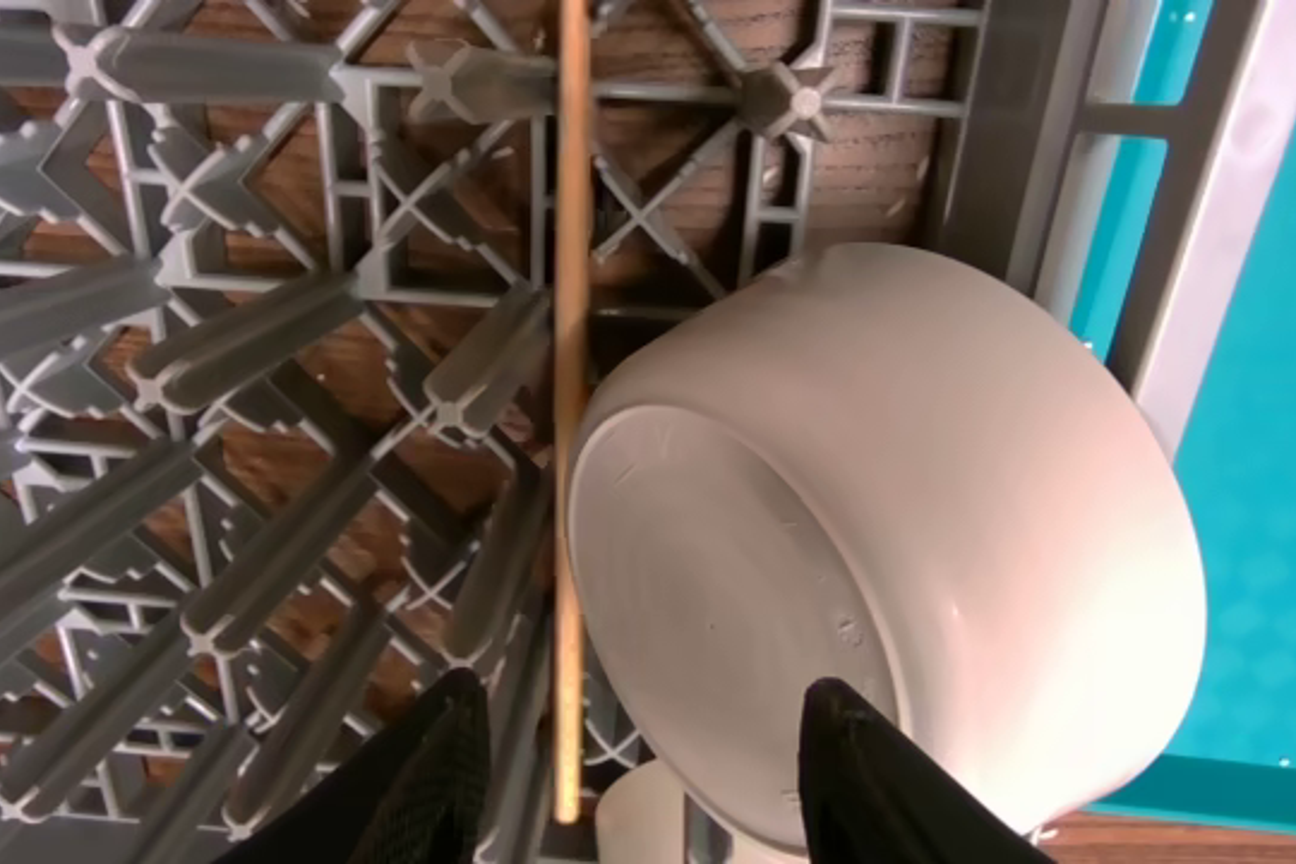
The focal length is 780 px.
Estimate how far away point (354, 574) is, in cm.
24.3
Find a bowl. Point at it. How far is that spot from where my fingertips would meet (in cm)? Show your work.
Where the fingertips would meet: pixel (639, 710), depth ≈ 9.5 cm
Bowl: pixel (958, 553), depth ≈ 10.0 cm
Forward = object depth − fingertip depth = 10.0 − 9.5 = 0.5 cm
Right of the fingertips ≈ 4.1 cm
Down from the fingertips ≈ -1.8 cm
Straight-line distance = √(forward² + right² + down²) = √(0.5² + 4.1² + (-1.8)²) = 4.5 cm
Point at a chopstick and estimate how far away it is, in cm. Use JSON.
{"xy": [570, 361], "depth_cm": 19.5}
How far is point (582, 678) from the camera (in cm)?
23.2
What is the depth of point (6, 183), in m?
0.18
